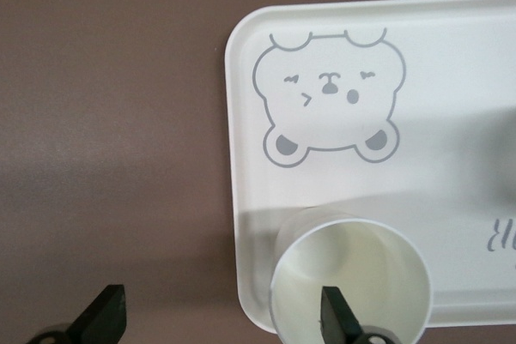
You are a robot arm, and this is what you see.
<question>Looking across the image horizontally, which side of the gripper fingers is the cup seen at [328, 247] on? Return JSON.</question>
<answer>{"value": "right"}</answer>
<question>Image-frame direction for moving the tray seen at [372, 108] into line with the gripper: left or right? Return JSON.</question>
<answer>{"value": "left"}</answer>
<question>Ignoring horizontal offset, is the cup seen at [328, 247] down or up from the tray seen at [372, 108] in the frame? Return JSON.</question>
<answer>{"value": "down"}</answer>
